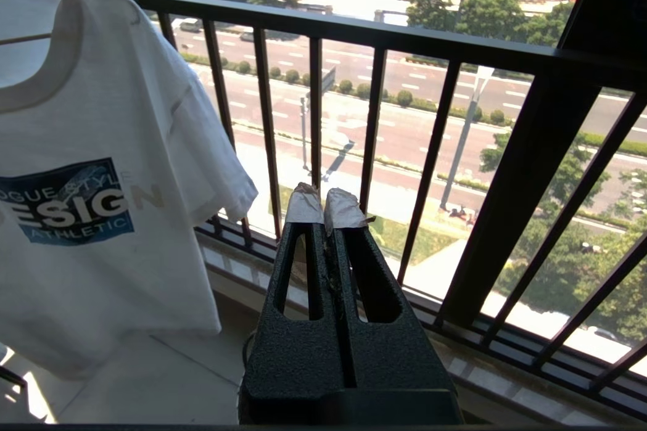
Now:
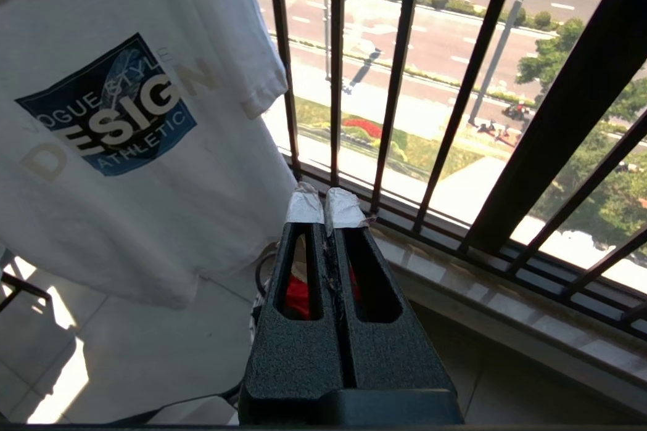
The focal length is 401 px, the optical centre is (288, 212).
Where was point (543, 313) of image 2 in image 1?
[520, 385]
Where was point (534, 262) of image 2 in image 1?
[503, 334]
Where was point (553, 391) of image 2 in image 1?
out of view
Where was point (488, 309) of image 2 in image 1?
[468, 383]
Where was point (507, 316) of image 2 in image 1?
[485, 388]
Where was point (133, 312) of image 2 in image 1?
[110, 395]
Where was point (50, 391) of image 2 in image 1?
out of view
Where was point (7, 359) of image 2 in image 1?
out of view
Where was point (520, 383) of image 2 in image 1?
out of view
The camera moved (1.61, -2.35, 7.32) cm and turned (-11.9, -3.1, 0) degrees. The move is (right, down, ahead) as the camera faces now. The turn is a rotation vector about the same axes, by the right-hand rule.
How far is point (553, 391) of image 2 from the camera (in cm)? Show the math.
Same point in image 1: out of view, so can't triangulate
Depth by eye ≈ 112.7 cm
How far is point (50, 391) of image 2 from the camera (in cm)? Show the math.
Same point in image 1: out of view, so can't triangulate
Depth by eye ≈ 123.5 cm
